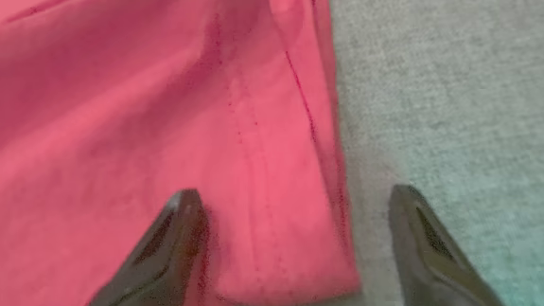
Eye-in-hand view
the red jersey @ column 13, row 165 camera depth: 11.6 cm
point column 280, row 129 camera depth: 10.4 cm
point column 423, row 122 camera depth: 10.7 cm
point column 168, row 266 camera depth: 8.5 cm
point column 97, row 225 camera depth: 10.5 cm
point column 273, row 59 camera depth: 11.5 cm
